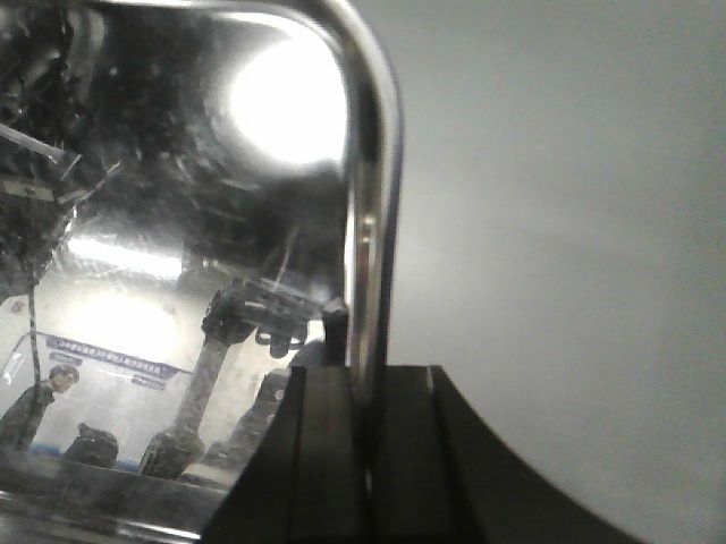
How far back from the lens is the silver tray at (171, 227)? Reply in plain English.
The camera is 177 millimetres from the silver tray at (171, 227).
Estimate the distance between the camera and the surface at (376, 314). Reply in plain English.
It's 148 millimetres away.
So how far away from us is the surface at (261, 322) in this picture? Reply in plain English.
Around 174 millimetres.
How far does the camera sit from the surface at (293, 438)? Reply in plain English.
92 millimetres, roughly.
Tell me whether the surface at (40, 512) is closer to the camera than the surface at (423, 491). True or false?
False.
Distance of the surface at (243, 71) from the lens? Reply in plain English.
Estimated at 165 millimetres.
